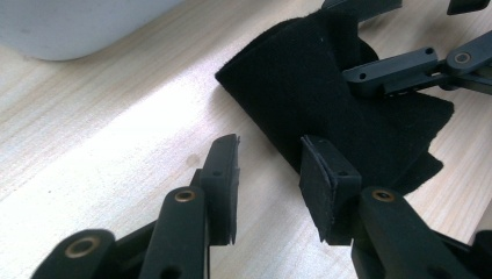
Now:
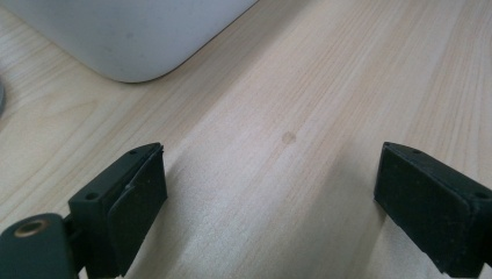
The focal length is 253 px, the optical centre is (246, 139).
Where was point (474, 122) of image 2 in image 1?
hidden
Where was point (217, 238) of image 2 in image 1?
hidden
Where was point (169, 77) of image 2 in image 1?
[88, 59]
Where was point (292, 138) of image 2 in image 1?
[196, 162]
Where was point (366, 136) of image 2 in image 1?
[261, 174]
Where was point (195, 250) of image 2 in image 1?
hidden
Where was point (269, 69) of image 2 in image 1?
[199, 79]
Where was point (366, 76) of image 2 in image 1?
hidden
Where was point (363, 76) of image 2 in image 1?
hidden
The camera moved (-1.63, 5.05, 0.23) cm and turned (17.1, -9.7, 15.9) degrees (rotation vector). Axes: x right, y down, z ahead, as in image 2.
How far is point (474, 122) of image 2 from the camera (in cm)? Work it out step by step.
Same point in image 1: hidden, so can't triangulate
Estimated depth ≈ 12.0 cm
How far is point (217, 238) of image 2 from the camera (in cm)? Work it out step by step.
Same point in image 1: hidden, so can't triangulate
Estimated depth ≈ 9.3 cm
